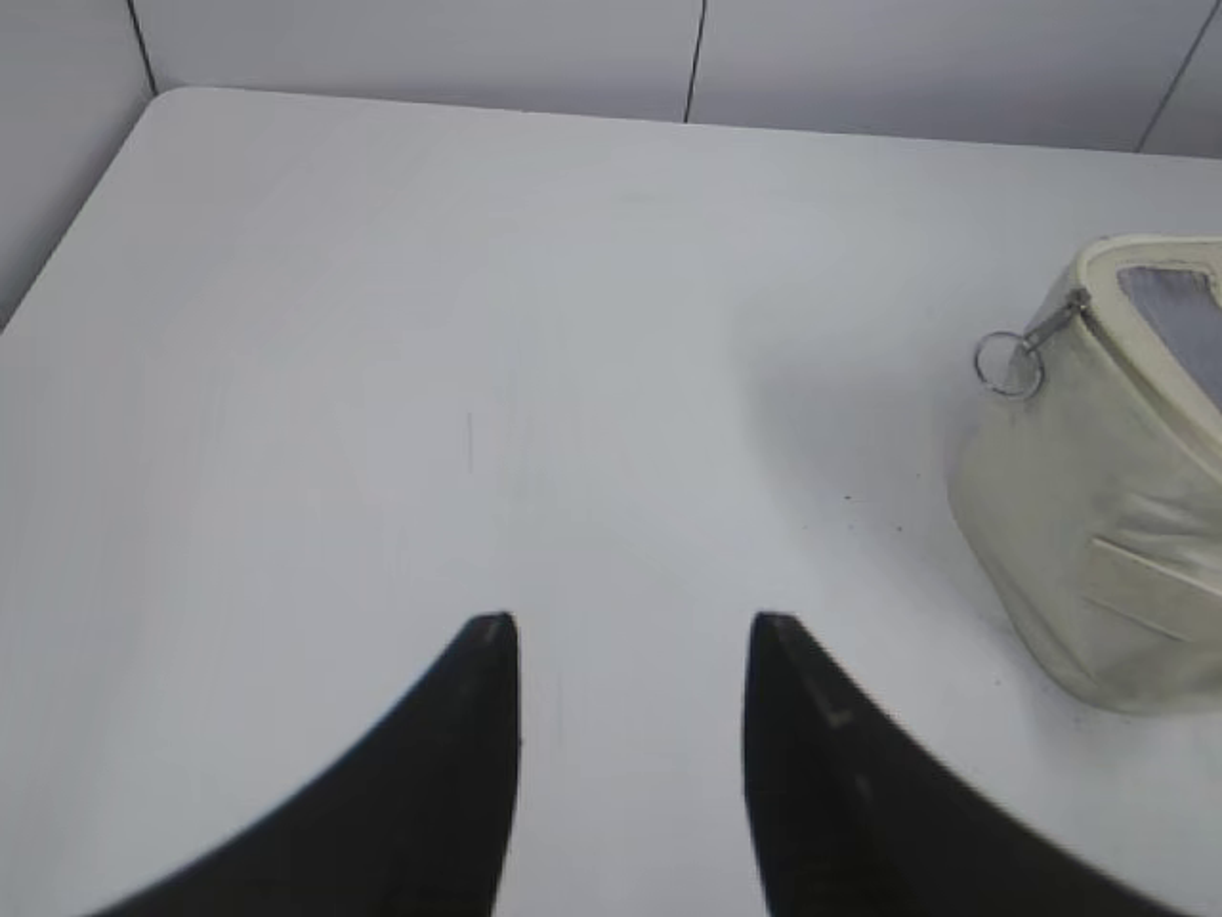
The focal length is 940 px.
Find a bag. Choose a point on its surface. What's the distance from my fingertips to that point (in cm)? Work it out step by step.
Where the fingertips would meet: pixel (632, 704), depth ≈ 12.0 cm
Bag: pixel (1108, 518), depth ≈ 35.0 cm
Ahead = object depth − fingertip depth = 35.0 − 12.0 = 23.0 cm
Right of the fingertips ≈ 18.1 cm
Down from the fingertips ≈ -0.2 cm
Straight-line distance = √(ahead² + right² + down²) = √(23.0² + 18.1² + (-0.2)²) = 29.3 cm
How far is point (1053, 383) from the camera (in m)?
0.367
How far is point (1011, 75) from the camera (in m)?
0.709
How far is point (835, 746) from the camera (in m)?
0.086
